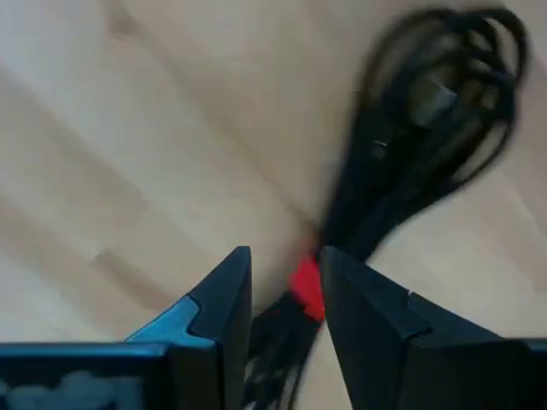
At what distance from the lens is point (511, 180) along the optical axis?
14.2 cm

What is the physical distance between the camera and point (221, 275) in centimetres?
8.5

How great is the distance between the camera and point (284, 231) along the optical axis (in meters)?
0.156

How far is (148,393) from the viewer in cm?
3.4

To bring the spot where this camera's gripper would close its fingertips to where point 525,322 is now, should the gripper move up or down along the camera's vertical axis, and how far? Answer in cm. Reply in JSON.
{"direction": "down", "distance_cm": 3.5}

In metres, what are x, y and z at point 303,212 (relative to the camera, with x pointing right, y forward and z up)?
(0.012, 0.152, -0.003)

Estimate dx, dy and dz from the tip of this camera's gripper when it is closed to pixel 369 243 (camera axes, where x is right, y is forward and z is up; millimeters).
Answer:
(29, 31, 4)

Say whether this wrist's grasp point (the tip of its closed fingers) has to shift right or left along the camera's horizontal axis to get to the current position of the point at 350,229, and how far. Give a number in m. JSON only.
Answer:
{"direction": "right", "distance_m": 0.022}

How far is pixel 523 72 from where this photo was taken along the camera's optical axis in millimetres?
125

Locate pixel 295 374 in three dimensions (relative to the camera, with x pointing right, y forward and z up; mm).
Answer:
(10, 162, -74)

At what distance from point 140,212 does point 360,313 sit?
108 millimetres

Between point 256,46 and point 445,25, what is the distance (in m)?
0.061

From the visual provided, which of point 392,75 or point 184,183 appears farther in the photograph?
point 184,183

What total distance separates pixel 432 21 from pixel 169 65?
0.089 metres

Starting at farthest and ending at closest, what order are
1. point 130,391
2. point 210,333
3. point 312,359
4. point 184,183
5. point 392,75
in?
point 312,359, point 184,183, point 392,75, point 210,333, point 130,391

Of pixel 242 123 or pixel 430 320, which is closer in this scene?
pixel 430 320

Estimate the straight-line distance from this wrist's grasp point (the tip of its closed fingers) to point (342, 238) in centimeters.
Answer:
3.8

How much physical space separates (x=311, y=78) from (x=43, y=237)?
0.134 metres

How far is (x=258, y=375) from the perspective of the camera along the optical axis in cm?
16.0

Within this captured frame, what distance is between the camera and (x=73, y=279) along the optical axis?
17.1 centimetres

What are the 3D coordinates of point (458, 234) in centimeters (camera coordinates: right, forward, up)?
(7.5, 15.3, -1.2)

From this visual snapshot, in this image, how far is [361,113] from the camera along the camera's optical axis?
132 mm

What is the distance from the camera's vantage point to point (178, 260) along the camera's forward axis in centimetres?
16.4

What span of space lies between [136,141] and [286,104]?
0.060m

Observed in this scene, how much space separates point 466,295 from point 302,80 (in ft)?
0.383

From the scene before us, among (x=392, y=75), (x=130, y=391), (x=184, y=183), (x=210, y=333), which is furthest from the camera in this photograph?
(x=184, y=183)

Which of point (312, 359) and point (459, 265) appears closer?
point (459, 265)
